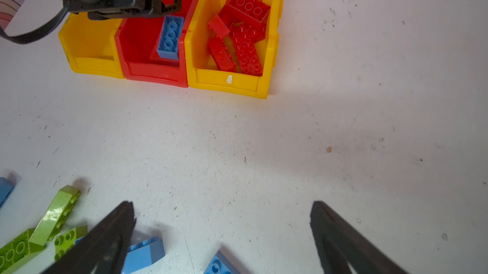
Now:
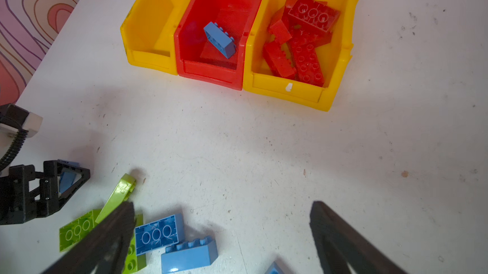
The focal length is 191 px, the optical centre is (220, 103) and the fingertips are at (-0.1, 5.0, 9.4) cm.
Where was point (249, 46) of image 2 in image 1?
[188, 42]
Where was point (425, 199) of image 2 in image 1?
[345, 169]
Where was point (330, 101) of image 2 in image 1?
[267, 89]
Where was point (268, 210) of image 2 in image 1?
[213, 201]
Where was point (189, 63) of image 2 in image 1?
[133, 65]
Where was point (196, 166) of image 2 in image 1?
[142, 167]
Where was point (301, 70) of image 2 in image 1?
[242, 63]
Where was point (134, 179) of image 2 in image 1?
[77, 190]
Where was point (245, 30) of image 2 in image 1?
[184, 27]
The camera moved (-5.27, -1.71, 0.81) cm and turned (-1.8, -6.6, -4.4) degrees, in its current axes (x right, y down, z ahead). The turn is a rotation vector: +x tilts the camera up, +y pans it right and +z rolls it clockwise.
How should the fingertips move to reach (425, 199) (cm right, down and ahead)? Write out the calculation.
Match in image 1: (345, 169)
Lens distortion: small
Corrected for the turn = (345, 169) rotated by (1.8, 6.6, 4.4) degrees = (372, 179)
Shift in x = 372 - 425 = -53 px
Pixels from centre = 372 - 220 = 152 px
Depth = (focal length · move right - pixels from centre · move ahead) / shift = (191 · (-5.27) - 152 · 0.81) / (-53) = (-1006.57 - 123.12) / (-53) = -1129.69 / (-53) = 21.3 cm
Right of the camera ≈ 23.0 cm
Down from the camera ≈ 10.1 cm
Offset = (right, down, depth) - fingertips = (23.0, 10.1, 21.3) - (-0.1, 5.0, 9.4) = (23.1, 5.1, 11.9) cm
Is that point where the fingertips would close? no
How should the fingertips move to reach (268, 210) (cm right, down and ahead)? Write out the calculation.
Match in image 1: (213, 201)
Lens distortion: small
Corrected for the turn = (213, 201) rotated by (1.8, 6.6, 4.4) degrees = (228, 194)
Shift in x = 228 - 268 = -40 px
Pixels from centre = 228 - 220 = 8 px
Depth = (focal length · move right - pixels from centre · move ahead) / shift = (191 · (-5.27) - 8 · 0.81) / (-40) = (-1006.57 - 6.48) / (-40) = -1013.05 / (-40) = 25.3 cm
Right of the camera ≈ 6.4 cm
Down from the camera ≈ 13.4 cm
Offset = (right, down, depth) - fingertips = (6.4, 13.4, 25.3) - (-0.1, 5.0, 9.4) = (6.5, 8.4, 15.9) cm
Is that point where the fingertips would close? no
